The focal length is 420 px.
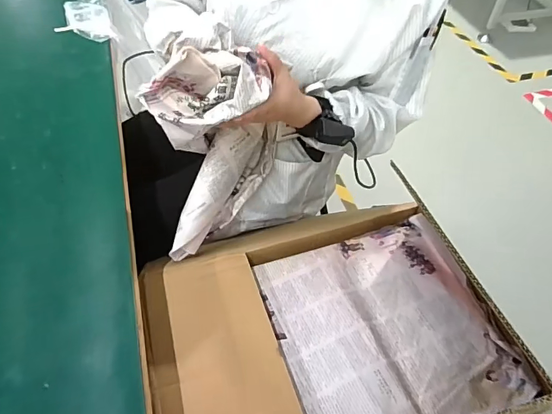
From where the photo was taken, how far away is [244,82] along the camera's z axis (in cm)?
50.6

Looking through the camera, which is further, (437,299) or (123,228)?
(437,299)

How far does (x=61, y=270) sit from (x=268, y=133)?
1.302 ft

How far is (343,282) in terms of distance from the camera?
67.0 cm

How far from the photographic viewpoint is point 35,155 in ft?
2.072

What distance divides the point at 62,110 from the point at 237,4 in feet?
1.107

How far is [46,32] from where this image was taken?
2.842ft

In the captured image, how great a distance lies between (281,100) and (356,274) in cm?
30.5

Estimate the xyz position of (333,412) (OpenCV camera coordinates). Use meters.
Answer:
(0.076, 0.271, 0.558)

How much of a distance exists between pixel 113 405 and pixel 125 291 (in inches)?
5.00

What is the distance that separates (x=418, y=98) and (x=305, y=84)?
0.694 feet

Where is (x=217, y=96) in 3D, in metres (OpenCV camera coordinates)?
(-0.072, -0.136, 0.518)

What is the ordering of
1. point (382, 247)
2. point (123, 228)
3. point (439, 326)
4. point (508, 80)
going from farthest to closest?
point (508, 80) > point (382, 247) > point (439, 326) > point (123, 228)

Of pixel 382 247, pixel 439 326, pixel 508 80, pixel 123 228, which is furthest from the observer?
pixel 508 80

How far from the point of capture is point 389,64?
692mm

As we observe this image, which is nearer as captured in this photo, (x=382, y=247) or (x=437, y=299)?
(x=437, y=299)

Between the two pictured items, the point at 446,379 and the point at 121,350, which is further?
the point at 446,379

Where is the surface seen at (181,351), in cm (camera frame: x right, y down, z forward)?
(-12.9, 19.7, 56.9)

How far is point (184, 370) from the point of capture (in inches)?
21.82

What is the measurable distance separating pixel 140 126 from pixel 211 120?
1.070 ft

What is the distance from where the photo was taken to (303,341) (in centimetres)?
61.9

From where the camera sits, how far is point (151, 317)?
59.7cm

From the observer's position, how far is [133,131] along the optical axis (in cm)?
77.6
